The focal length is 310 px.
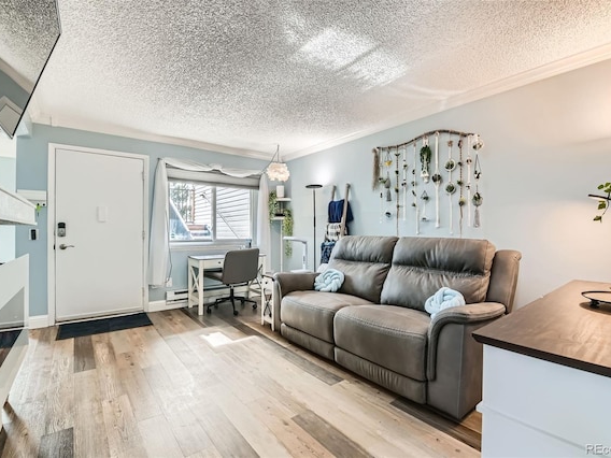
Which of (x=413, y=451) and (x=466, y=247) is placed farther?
(x=466, y=247)

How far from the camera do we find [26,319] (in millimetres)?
2109

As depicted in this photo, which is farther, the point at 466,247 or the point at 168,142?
the point at 168,142

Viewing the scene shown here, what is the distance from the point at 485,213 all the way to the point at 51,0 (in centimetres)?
324

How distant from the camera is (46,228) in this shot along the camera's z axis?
357 cm

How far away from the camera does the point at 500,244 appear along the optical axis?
2.70 m

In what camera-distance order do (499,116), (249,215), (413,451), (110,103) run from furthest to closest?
1. (249,215)
2. (110,103)
3. (499,116)
4. (413,451)

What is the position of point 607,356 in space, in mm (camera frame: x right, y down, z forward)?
(748, 316, 752)

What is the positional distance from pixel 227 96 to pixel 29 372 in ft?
9.25

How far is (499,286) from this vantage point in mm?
2191

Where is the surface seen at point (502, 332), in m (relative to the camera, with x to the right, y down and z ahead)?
(0.61, 0.32, 0.94)

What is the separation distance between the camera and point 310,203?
4917 millimetres

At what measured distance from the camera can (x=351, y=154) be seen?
13.8 ft

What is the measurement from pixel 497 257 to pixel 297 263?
3.29 metres

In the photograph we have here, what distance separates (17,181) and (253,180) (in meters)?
2.88

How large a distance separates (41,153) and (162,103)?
1662mm

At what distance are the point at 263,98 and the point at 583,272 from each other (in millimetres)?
3050

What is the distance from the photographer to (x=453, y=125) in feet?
9.97

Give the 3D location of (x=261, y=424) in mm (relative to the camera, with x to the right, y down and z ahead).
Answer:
(-250, 1121, 1776)

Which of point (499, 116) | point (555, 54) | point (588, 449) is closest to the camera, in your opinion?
point (588, 449)

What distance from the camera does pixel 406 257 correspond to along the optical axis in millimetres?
2791

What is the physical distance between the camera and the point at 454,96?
2971 millimetres

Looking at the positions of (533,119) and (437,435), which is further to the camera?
(533,119)
